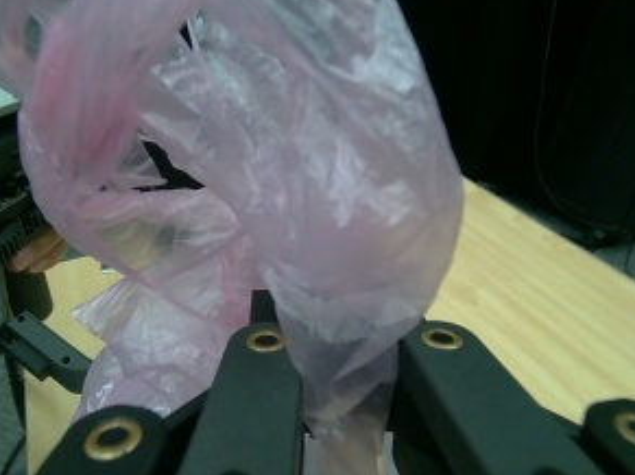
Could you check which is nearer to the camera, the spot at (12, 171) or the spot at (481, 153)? spot at (12, 171)
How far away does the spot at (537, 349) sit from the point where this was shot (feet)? 1.5
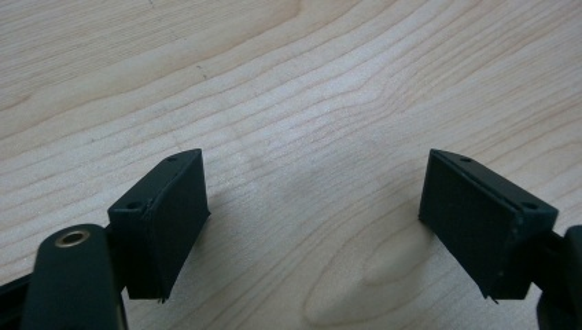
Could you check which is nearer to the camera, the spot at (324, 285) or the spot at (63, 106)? spot at (324, 285)
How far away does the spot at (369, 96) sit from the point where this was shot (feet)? 0.4
